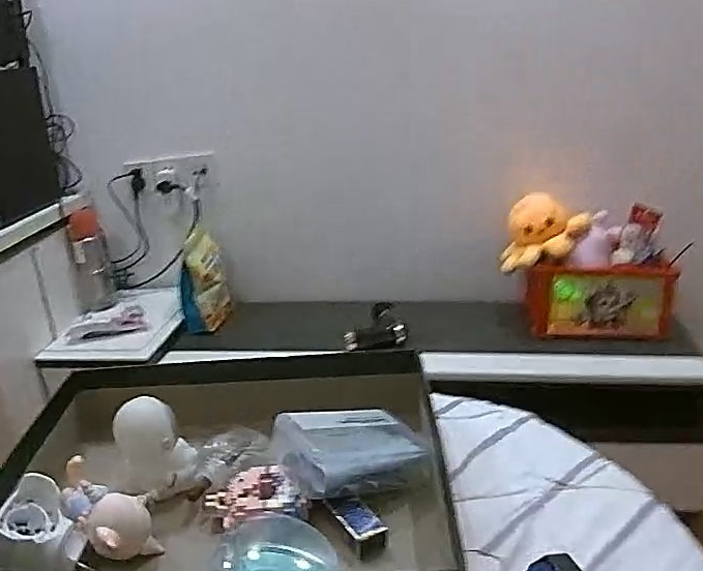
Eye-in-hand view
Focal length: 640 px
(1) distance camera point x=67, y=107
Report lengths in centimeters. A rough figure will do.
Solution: 152 centimeters.
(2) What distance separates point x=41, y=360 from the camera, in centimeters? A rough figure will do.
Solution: 133 centimeters.
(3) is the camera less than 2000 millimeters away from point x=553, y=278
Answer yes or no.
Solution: Yes.
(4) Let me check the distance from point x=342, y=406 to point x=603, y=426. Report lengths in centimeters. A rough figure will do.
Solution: 90 centimeters.
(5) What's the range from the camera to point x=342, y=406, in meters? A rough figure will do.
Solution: 0.48 meters.
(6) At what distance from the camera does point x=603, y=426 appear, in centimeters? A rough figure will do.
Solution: 120 centimeters.
